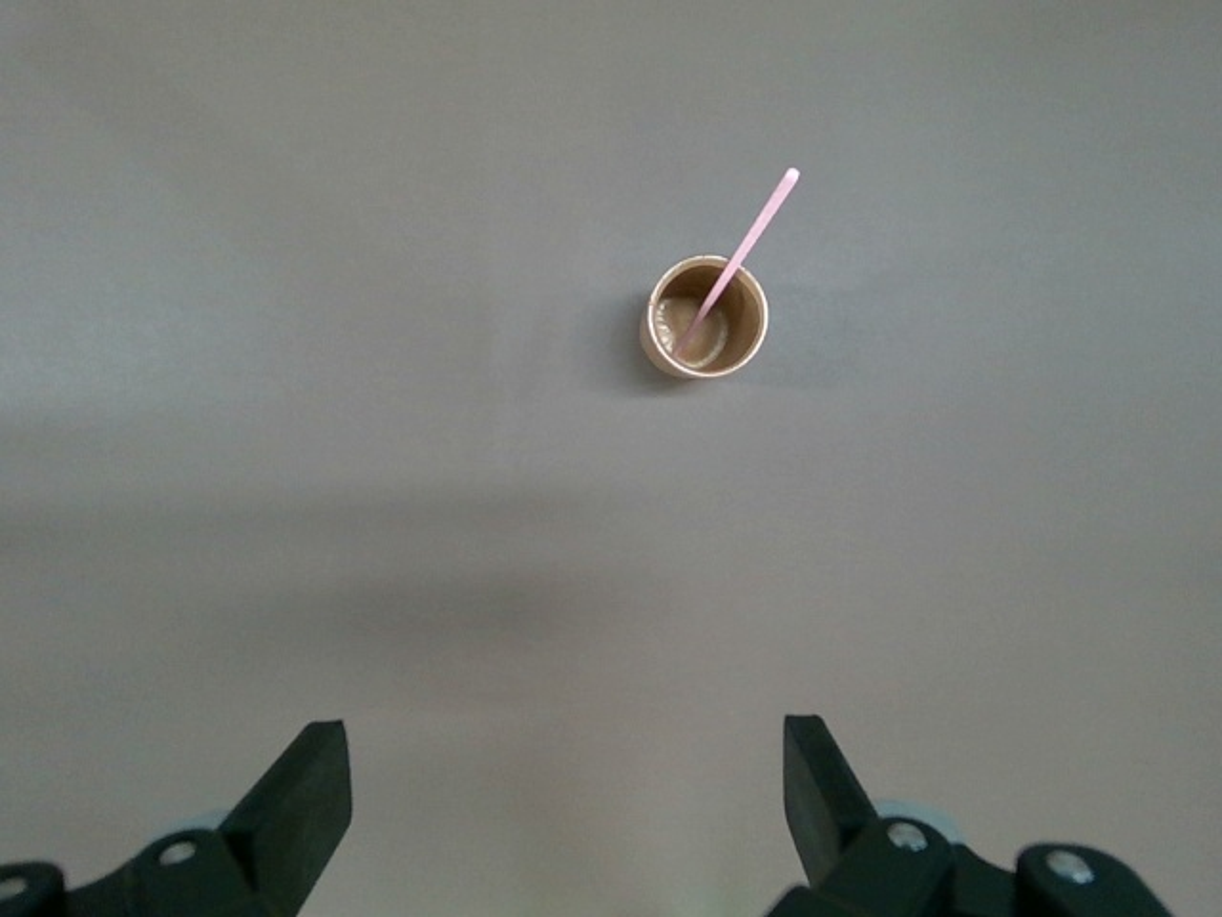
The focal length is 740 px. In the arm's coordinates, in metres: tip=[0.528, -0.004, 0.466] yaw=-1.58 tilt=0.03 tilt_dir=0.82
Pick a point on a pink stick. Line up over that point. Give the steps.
Pink stick: at (749, 237)
Where the gripper would land: (612, 479)
Offset right in the image ≈ 0.093 m
Offset up in the image ≈ 0.171 m
Image right, in the arm's axes = (cos(yaw), sin(yaw)) = (cos(-1.58), sin(-1.58)) = (-0.009, -1.000)
Image up, in the arm's axes = (-sin(yaw), cos(yaw)) = (1.000, -0.009)
Move = offset right · image right + offset up · image up = 0.093 · (-0.009, -1.000) + 0.171 · (1.000, -0.009) = (0.170, -0.095) m
Goal = tip + move = (0.528, -0.004) + (0.170, -0.095) = (0.698, -0.099) m
Length of the move = √(0.170² + (-0.095)²) = 0.195 m
Lined up before the move (within 0.02 m)? 0.195 ≥ 0.02, so no
